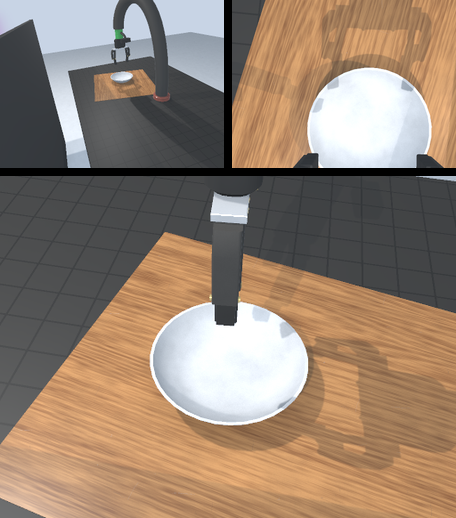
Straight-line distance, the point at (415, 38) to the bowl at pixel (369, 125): 14 cm.
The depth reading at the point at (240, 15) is 29 cm.
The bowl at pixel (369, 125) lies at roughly 26 cm from the camera.
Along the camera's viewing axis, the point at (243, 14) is 28 cm out.
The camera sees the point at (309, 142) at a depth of 24 cm.
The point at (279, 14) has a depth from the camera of 28 cm.
